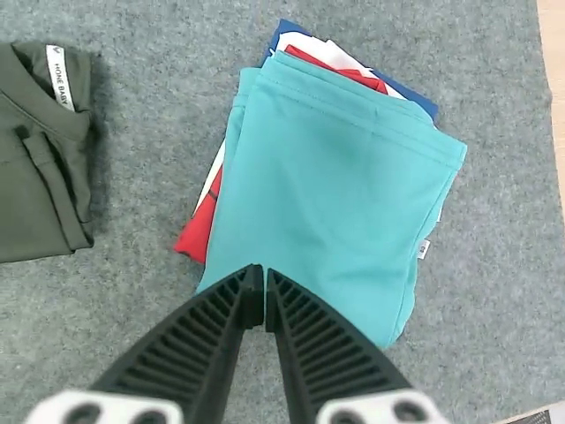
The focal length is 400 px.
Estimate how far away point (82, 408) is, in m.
0.07
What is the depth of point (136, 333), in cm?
27.5
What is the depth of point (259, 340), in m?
0.30
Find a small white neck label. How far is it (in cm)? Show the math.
Location: (61, 74)
Edges: (54, 45), (64, 107)
Span in pixels = √((64 - 54)² + (107 - 45)²) = 63 px
Real span ≈ 4.3 cm
Depth = focal length × real span / span in pixels = 400 × 4.3 / 63 = 27.3 cm
